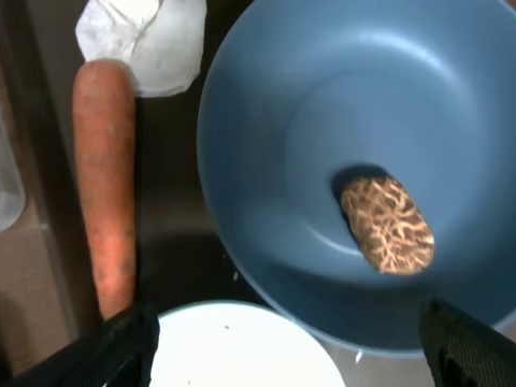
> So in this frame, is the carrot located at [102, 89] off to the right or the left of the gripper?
left
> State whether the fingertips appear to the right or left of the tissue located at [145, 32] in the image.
right
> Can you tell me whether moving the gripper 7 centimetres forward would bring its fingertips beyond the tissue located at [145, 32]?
no
